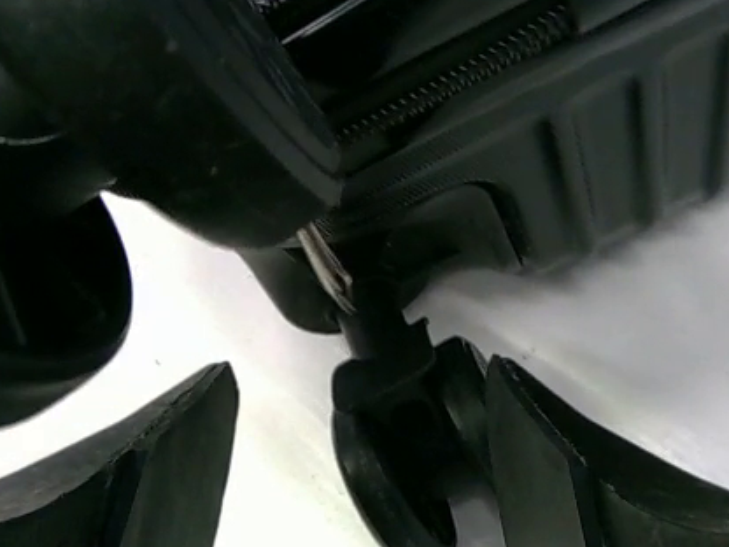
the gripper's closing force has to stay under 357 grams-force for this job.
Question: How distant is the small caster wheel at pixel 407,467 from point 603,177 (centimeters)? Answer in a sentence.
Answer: That's roughly 9.0 cm.

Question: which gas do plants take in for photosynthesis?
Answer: carbon dioxide

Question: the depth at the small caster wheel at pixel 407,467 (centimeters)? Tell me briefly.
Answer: Approximately 18.0 cm.

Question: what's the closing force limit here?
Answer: 357 grams-force

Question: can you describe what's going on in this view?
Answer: the camera is looking closely at what seems to be a black suitcase with ribbed sides, a zipper and wheels. big dark rounded parts fill the upper left, and two dark gripper fingers reach in from the bottom corners. the background is plain and whitish.

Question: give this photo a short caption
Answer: a close-up of dark wheels and a ribbed, zippered case against a pale surface.

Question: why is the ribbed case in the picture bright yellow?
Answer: the ribbed case isn't yellow, it's black or very dark grey.

